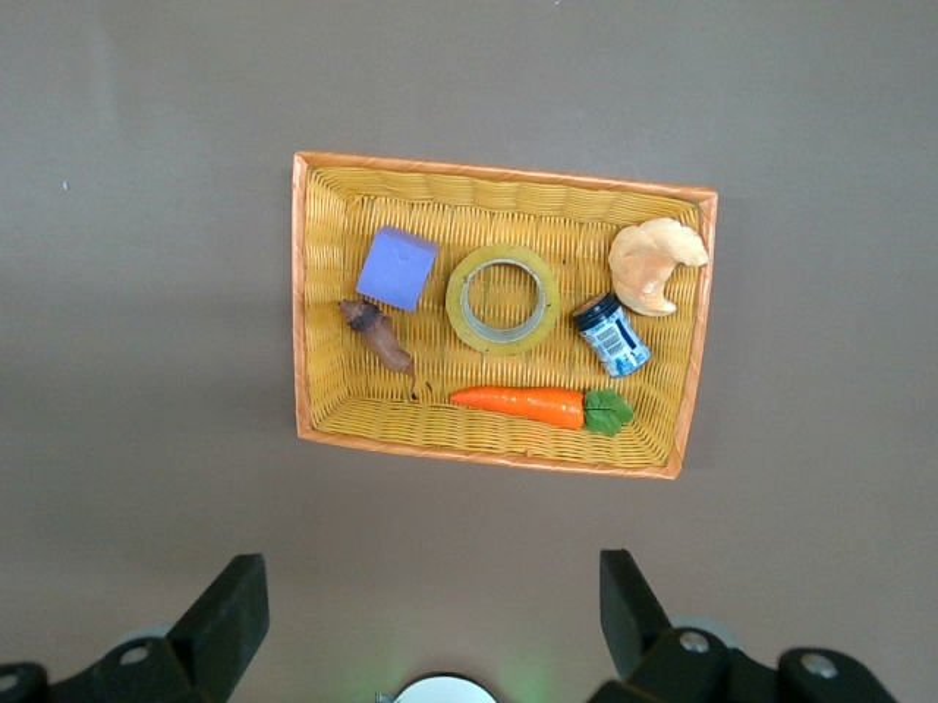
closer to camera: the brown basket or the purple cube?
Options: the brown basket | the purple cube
the purple cube
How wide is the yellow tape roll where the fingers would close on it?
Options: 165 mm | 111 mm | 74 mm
111 mm
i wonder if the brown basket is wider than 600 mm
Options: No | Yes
No
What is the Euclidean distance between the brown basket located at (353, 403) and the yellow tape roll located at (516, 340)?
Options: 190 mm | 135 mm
190 mm
